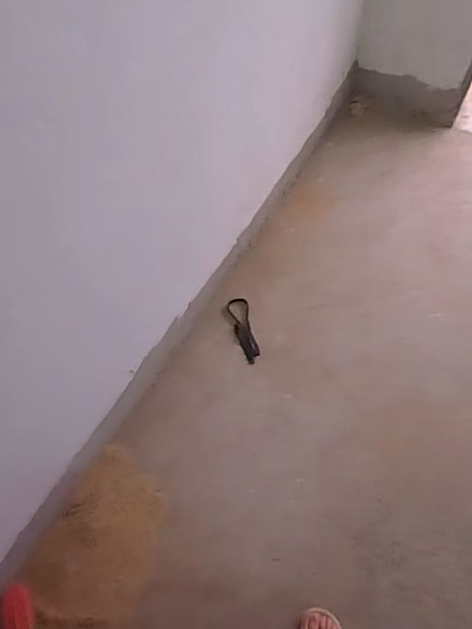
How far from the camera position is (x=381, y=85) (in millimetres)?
2461

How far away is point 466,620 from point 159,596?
877 millimetres

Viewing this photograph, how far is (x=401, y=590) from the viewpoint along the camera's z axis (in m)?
1.333

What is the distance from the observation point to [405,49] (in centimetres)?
235.4

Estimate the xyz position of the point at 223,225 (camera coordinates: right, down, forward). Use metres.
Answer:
(-0.045, -0.316, 1.725)

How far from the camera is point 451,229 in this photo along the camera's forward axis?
218.0 cm

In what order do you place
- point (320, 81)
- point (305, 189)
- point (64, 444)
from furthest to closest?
point (305, 189) > point (320, 81) > point (64, 444)

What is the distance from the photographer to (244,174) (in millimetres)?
1739

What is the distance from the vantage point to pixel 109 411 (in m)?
1.515

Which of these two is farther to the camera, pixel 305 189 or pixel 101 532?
pixel 305 189

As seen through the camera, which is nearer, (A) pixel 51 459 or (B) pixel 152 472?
(A) pixel 51 459

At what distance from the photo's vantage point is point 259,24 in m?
1.437

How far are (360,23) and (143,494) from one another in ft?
7.465

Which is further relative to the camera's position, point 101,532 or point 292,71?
point 292,71

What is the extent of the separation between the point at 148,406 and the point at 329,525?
71.5 cm

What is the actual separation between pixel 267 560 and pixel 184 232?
40.47 inches

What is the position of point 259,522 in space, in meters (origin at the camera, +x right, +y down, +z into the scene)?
(0.074, 0.646, 1.470)

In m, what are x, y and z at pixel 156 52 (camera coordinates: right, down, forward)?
(-0.176, -0.578, 1.086)

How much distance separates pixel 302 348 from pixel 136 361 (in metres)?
0.649

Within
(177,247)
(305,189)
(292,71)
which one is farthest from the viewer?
(305,189)

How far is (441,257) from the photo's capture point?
82.65 inches

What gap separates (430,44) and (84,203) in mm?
2054

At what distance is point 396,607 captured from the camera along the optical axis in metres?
1.307
